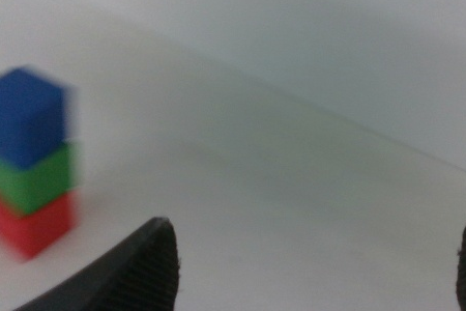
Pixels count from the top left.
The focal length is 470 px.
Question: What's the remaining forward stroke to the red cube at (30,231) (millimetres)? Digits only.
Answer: 237

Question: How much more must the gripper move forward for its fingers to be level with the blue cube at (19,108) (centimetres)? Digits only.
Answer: 22.2

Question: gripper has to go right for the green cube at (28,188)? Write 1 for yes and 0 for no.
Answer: 0

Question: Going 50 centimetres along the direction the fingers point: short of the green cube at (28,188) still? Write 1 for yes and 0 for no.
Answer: 0

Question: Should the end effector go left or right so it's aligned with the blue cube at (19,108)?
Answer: left

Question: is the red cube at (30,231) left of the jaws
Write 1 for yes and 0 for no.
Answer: 1

